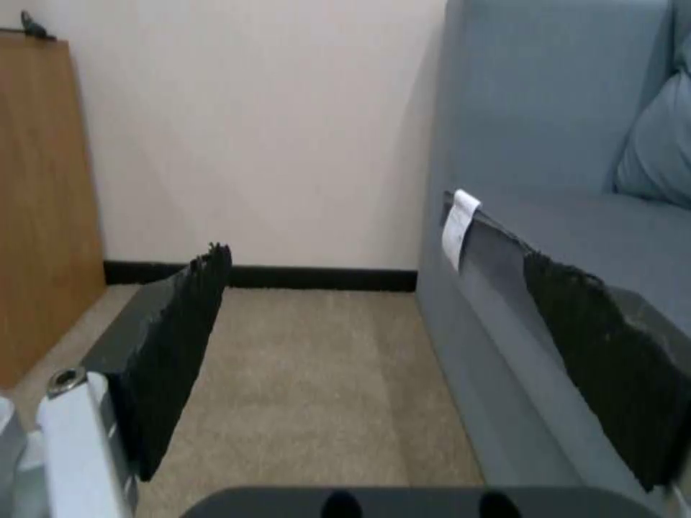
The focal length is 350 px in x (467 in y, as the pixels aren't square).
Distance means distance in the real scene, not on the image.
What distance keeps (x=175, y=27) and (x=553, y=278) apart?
0.896 metres

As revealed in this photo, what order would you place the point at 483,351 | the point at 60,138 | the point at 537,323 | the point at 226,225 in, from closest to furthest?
the point at 537,323 → the point at 483,351 → the point at 60,138 → the point at 226,225

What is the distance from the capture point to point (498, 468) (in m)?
0.474

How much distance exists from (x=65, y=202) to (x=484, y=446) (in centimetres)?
89.2

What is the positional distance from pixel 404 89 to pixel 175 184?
59.1 cm

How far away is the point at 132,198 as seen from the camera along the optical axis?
0.865m

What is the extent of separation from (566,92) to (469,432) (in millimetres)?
551

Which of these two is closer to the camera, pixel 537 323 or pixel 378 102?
pixel 537 323

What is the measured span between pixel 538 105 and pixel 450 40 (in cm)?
20.9

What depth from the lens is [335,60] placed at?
0.821m

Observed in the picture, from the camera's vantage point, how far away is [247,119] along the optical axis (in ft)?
2.754

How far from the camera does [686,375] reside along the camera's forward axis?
0.228 feet

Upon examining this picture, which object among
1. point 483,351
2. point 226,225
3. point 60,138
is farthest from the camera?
point 226,225

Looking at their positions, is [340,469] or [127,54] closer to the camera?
[340,469]

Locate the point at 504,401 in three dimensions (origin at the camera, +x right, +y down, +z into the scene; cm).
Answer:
(21.1, 13.9, 46.1)

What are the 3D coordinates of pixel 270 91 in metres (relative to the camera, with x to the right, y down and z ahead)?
(-0.178, -0.303, 0.827)

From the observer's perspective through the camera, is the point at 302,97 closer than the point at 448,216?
No

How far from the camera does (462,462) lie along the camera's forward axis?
0.572 m

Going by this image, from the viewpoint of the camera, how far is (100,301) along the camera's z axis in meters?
0.852

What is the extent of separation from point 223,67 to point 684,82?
3.055 feet

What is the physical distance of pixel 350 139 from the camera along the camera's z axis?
2.859 feet

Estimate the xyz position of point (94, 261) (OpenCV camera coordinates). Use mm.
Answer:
(-611, 1, 847)

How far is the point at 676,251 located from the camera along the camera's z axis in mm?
407
